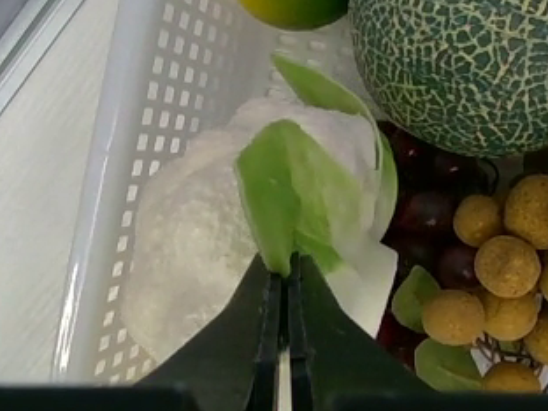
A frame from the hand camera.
farther item, the spot at 85,320 vs the spot at 513,60: spot at 85,320
the spot at 90,165 camera distance (mm): 260
depth reading for the spot at 404,387 (mm): 78
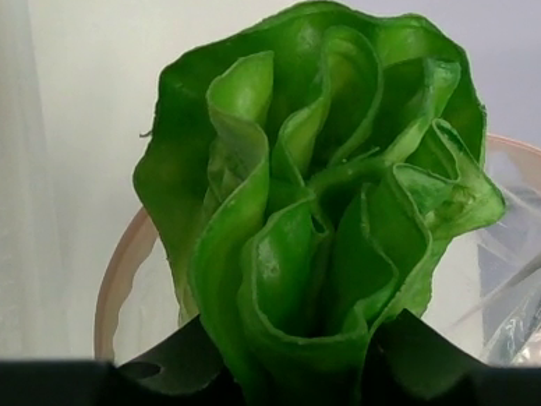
farther item, the spot at 73,331 vs the spot at 363,89: spot at 73,331
the spot at 332,109 camera distance (mm): 112
depth reading for the spot at 423,356 (mm): 80
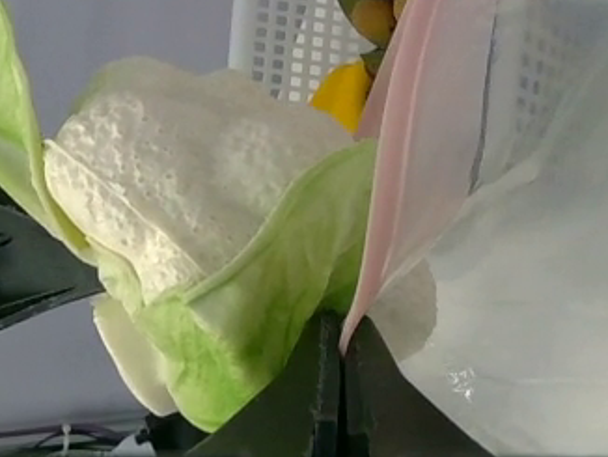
farther item, the spot at 234,43 vs the spot at 372,12: spot at 234,43
the spot at 545,110 camera distance (mm): 356
depth reading for the spot at 582,332 (mm): 356
